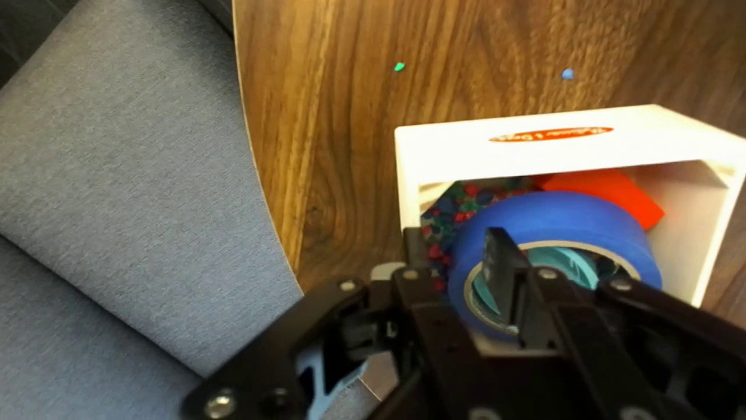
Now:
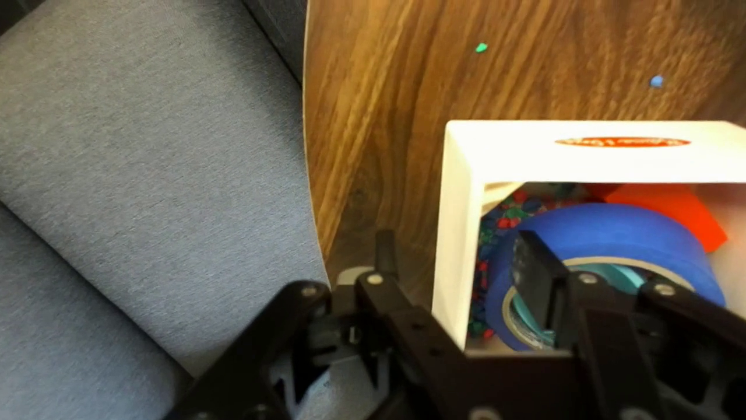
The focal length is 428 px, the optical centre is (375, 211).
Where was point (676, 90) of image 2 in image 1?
[588, 79]
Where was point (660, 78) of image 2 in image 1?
[570, 71]
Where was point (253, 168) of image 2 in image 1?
[251, 186]
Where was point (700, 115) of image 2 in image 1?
[616, 99]
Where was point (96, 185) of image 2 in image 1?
[105, 222]
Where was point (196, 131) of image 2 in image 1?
[192, 158]
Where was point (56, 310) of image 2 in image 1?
[84, 344]
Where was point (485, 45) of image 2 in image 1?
[402, 64]
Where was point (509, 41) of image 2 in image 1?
[423, 57]
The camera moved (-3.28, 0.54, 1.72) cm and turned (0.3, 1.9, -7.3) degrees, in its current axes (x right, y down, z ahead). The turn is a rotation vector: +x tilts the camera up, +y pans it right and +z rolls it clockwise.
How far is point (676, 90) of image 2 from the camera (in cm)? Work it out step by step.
In image 1: (588, 79)
Lens distortion: small
Without the rotation = (588, 79) rotated by (-0.3, -1.9, 7.3) degrees = (585, 110)
Shift in x = 585 − 676 = -91 px
Pixels from centre = 585 − 375 = 210 px
Depth = (focal length × move right − pixels from centre × move ahead) ÷ shift = (428 × (-3.28) − 210 × 1.72) ÷ (-91) = (-1403.84 − 361.2) ÷ (-91) = -1765.04 ÷ (-91) = 19.4 cm
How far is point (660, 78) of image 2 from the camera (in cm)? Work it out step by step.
In image 1: (570, 71)
Lens distortion: small
Without the rotation = (570, 71) rotated by (-0.3, -1.9, 7.3) degrees = (569, 100)
Shift in x = 569 − 660 = -91 px
Pixels from centre = 569 − 375 = 194 px
Depth = (focal length × move right − pixels from centre × move ahead) ÷ shift = (428 × (-3.28) − 194 × 1.72) ÷ (-91) = (-1403.84 − 333.68) ÷ (-91) = -1737.52 ÷ (-91) = 19.1 cm
